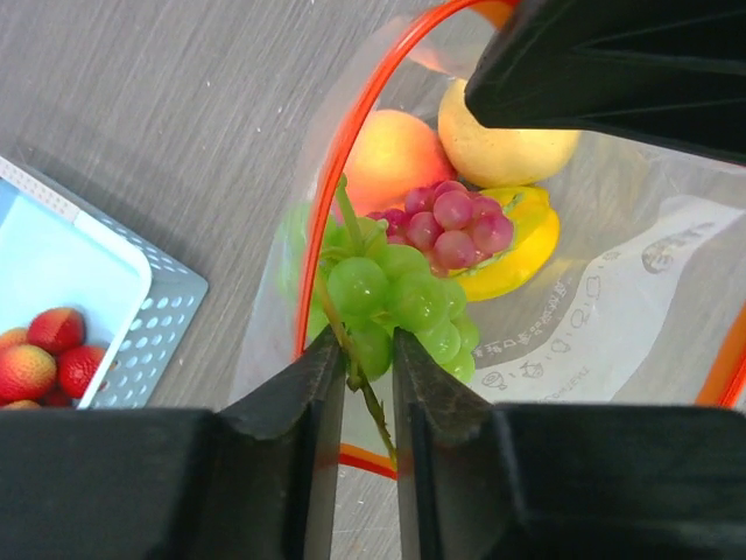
**A person stands in front of the camera, facing it. Which of their hands, left or right, is farther from the basket at (65,256)?
[a] right [b] left**
b

**If the image is split into two equal columns numbered 0 and 1 from the left, which holds the bag at (625,320), column 1 or column 0?
[a] column 0 [b] column 1**
b

